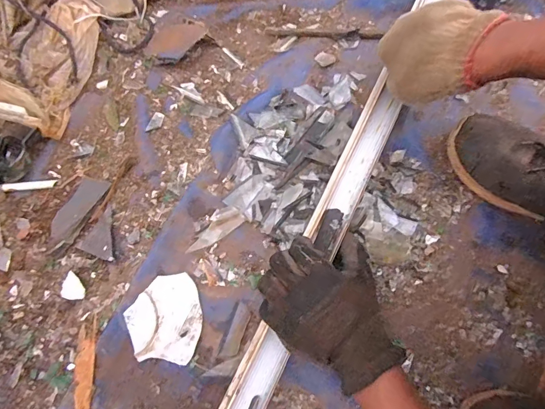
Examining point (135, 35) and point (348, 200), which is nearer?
point (348, 200)

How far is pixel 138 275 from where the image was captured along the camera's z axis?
431mm

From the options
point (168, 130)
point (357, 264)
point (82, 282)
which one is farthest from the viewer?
point (168, 130)

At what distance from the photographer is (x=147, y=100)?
0.50m

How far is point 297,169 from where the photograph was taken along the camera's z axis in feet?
1.56

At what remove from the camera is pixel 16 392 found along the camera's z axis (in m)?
0.41

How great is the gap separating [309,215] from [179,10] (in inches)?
13.78

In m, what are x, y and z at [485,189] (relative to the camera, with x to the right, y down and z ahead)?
(0.259, -0.018, 0.478)

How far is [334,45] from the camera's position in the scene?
0.54m

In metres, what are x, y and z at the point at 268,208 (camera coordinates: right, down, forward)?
(-0.005, 0.005, 0.469)

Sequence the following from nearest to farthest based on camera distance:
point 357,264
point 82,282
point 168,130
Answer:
1. point 357,264
2. point 82,282
3. point 168,130

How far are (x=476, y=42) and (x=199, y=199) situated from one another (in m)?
0.33

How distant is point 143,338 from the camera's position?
0.41 metres

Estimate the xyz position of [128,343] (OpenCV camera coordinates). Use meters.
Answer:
(-0.162, 0.156, 0.417)

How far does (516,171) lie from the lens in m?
0.44

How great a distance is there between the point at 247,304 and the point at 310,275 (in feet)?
0.36

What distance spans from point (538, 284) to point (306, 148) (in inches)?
12.35

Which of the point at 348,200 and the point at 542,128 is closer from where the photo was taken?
the point at 348,200

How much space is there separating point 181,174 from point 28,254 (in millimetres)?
208

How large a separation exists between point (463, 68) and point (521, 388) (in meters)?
0.33

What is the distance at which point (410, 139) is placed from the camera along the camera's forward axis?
0.50 meters

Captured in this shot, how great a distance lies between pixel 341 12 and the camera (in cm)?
56.1
